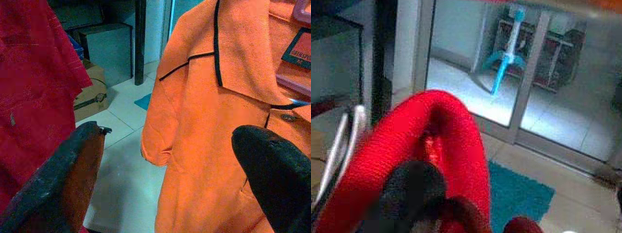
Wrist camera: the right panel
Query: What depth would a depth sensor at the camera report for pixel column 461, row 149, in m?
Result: 0.127
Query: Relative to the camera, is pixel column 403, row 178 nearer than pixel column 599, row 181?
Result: Yes.
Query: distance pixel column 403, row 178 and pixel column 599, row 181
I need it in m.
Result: 1.392
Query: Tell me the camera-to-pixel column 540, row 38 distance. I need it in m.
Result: 1.313
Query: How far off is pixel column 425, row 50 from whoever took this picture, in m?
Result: 1.496
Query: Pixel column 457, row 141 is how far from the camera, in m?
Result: 0.129
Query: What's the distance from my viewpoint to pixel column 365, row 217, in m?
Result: 0.072
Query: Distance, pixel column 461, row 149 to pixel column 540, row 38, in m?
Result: 1.247
